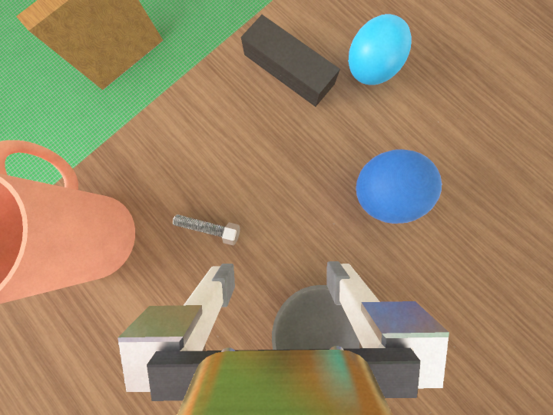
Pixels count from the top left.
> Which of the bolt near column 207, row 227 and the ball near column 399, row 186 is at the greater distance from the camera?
the bolt
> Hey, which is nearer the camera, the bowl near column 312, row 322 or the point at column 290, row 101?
the bowl near column 312, row 322
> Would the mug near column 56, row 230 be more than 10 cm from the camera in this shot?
yes
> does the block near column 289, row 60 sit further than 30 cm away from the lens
no
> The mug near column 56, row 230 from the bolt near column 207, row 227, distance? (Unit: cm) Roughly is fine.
11 cm
